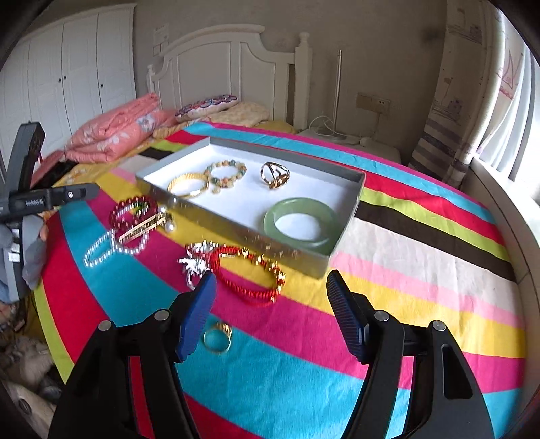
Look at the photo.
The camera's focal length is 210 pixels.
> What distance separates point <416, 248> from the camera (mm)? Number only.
198
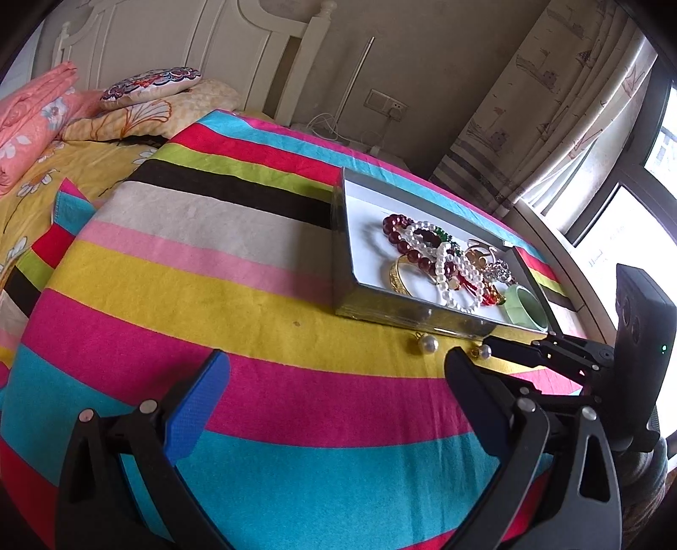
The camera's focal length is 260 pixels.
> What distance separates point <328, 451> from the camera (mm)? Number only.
109
